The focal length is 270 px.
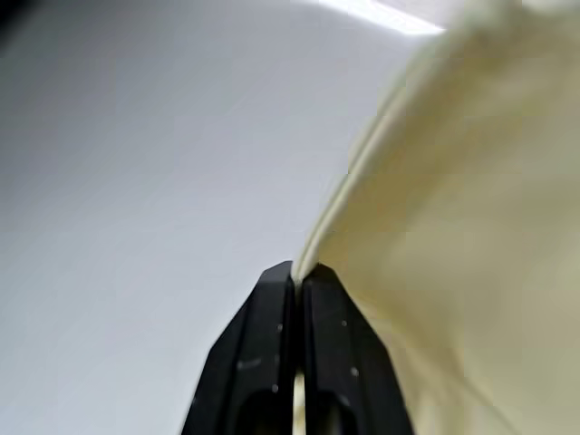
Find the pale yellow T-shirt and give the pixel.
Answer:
(452, 227)

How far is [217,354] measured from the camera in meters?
0.06

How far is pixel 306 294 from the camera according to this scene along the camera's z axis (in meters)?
0.07

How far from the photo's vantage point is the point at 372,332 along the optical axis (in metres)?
0.06
